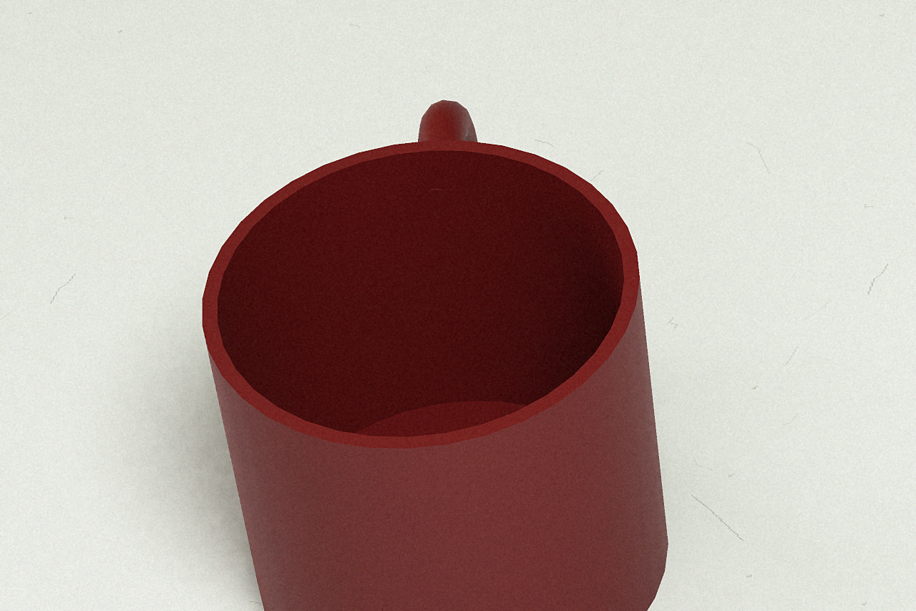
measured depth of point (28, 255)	90.6 cm
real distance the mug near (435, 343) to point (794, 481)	8.0 cm
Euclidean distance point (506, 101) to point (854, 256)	9.7 cm
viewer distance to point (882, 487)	82.7 cm
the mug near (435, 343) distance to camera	84.0 cm
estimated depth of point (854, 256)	87.7 cm
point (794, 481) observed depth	83.1 cm
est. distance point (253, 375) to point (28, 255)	11.5 cm
